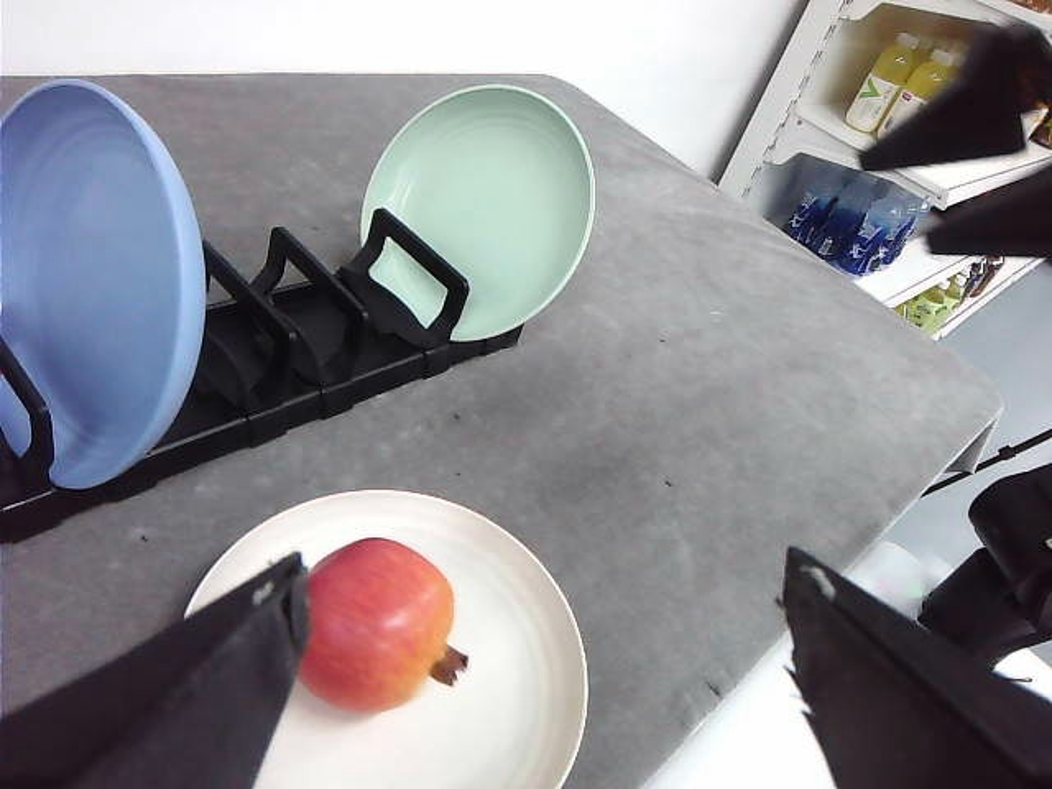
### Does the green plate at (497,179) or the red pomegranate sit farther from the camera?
the green plate

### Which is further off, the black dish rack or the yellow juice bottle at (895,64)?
the yellow juice bottle

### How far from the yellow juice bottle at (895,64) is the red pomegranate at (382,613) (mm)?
1590mm

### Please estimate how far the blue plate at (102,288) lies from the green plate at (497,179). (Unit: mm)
301mm

